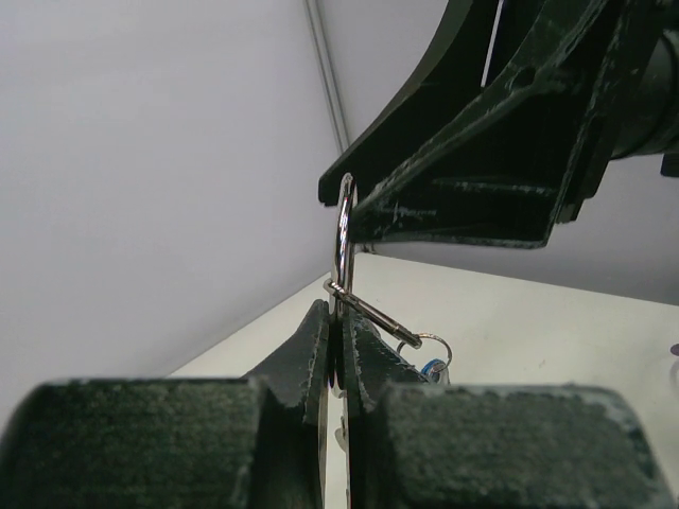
What's the depth of the point at <115, 182> in this frame in centimetres? Answer: The camera is 68.0 cm from the point at <115, 182>.
How far is the point at <115, 182> to the point at <642, 126> in centimetres? Answer: roughly 71.4 cm
In this image, which is closer: the point at <183, 263> or the point at <642, 126>? Answer: Pretty sure it's the point at <642, 126>.
